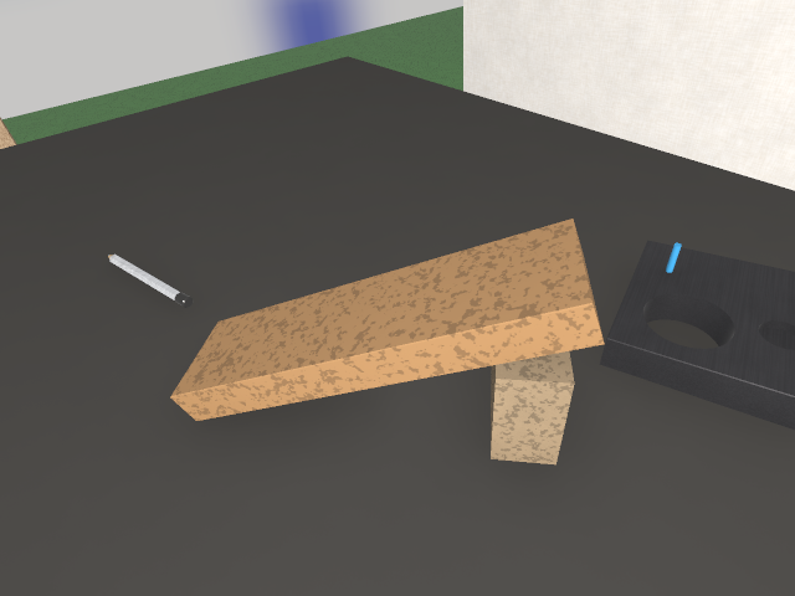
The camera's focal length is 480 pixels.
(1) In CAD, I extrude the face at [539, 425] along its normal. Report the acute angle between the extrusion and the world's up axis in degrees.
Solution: ~90°
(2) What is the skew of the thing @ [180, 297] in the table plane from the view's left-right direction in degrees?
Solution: ~37°
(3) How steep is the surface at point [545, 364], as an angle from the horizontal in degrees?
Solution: ~0°
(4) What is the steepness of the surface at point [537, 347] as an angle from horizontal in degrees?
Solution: ~90°
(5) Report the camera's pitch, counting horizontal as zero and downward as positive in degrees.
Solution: ~40°
